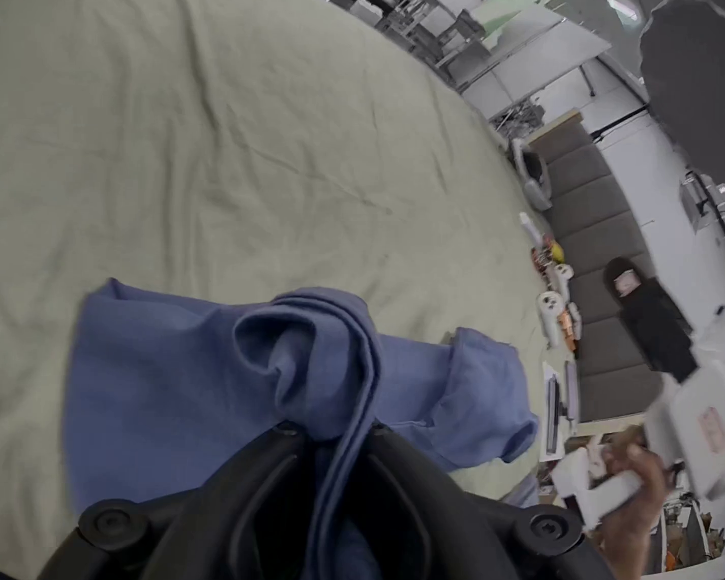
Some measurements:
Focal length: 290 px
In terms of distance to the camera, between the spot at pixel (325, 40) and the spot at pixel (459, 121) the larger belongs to the spot at pixel (459, 121).
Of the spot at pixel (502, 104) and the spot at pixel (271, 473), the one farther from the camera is the spot at pixel (502, 104).
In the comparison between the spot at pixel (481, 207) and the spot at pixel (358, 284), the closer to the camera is the spot at pixel (358, 284).
